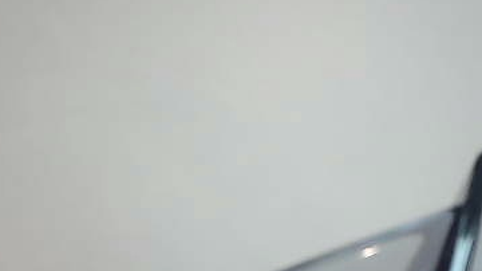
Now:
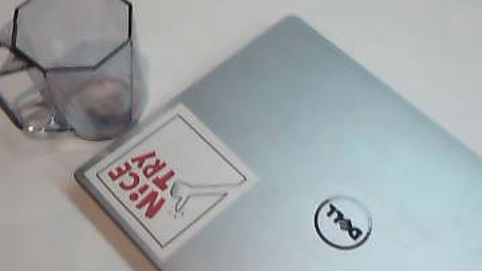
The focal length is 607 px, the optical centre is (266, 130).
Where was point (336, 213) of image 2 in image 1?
out of view
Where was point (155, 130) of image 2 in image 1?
out of view
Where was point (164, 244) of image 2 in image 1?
out of view
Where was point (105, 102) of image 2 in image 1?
out of view
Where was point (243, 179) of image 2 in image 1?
out of view
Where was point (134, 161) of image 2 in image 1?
out of view
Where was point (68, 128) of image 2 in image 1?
out of view
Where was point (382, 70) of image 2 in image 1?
out of view
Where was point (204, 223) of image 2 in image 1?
out of view
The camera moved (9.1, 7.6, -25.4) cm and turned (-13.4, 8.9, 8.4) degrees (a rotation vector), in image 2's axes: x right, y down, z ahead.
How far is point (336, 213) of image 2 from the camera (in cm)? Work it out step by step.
In image 1: out of view, so can't triangulate
Depth ≈ 42.7 cm
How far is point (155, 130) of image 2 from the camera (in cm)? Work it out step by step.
In image 1: out of view, so can't triangulate
Depth ≈ 45.7 cm
